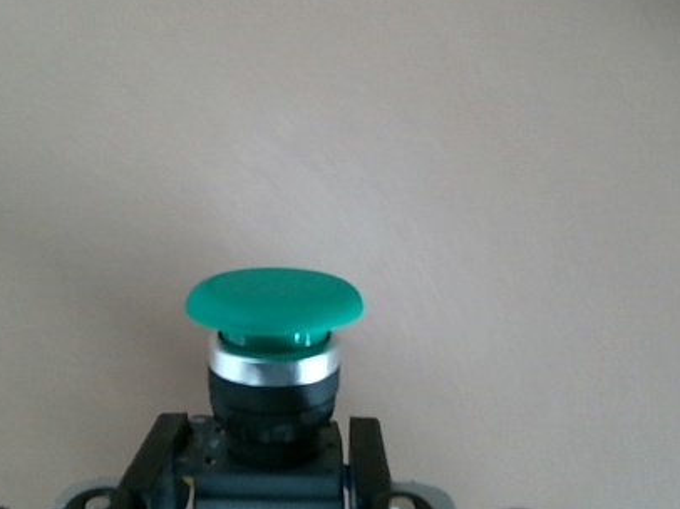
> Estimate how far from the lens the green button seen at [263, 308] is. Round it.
14cm, roughly.
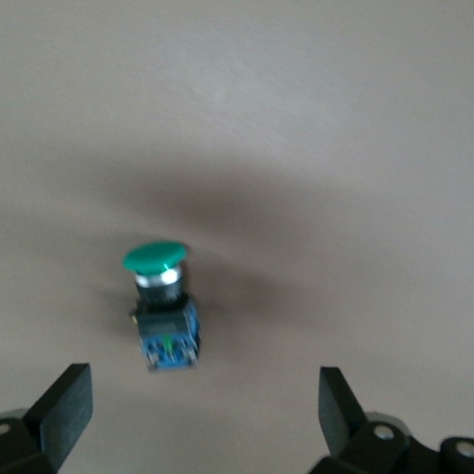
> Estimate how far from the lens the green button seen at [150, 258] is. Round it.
23cm, roughly.
